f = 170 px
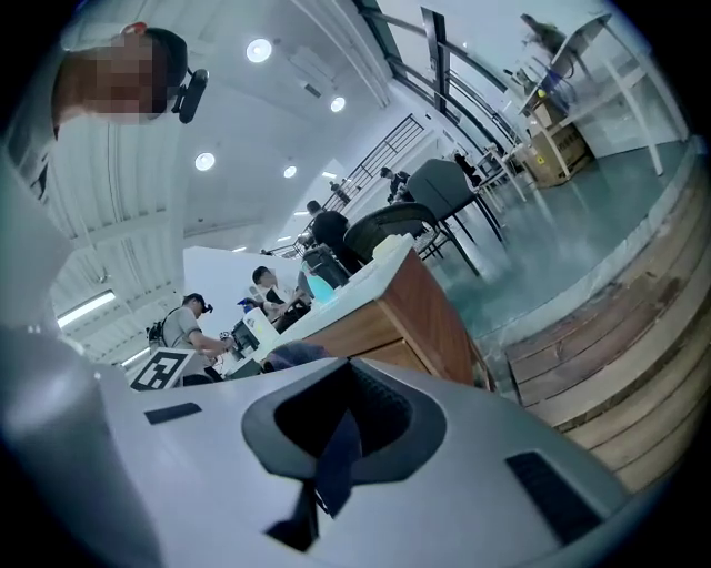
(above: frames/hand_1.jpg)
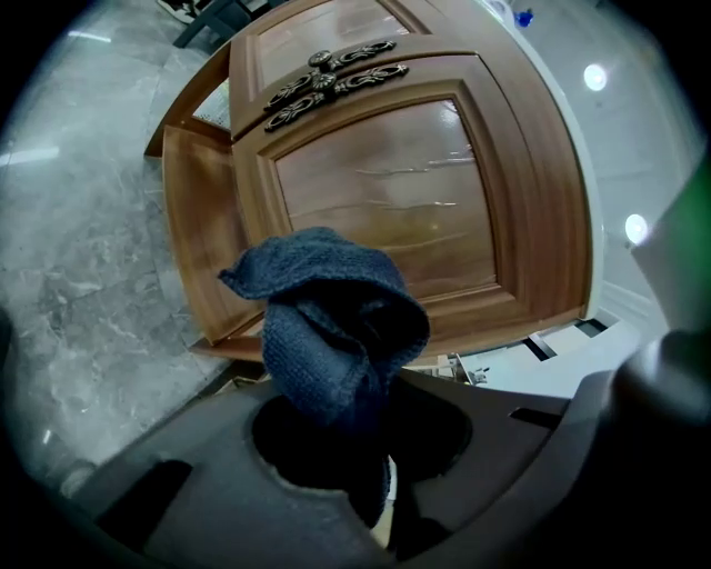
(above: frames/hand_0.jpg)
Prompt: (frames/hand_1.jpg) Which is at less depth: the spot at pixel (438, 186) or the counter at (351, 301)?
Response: The counter at (351, 301).

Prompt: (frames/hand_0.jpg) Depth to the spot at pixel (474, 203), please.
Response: Roughly 0.1 m from the viewpoint.

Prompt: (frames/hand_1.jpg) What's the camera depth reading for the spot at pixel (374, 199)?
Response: Its depth is about 5.7 m.

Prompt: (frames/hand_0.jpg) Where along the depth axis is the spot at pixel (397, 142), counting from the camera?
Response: I'd say 0.1 m.

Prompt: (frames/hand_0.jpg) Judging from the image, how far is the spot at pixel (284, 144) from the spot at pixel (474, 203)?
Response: It comes to 0.2 m.

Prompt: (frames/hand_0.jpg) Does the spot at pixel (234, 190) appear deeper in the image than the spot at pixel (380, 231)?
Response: Yes.

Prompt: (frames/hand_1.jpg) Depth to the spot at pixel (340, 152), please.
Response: I'd say 5.5 m.

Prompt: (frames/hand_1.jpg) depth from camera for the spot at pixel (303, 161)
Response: 5.1 m from the camera.

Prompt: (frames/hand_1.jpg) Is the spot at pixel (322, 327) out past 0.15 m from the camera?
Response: Yes.

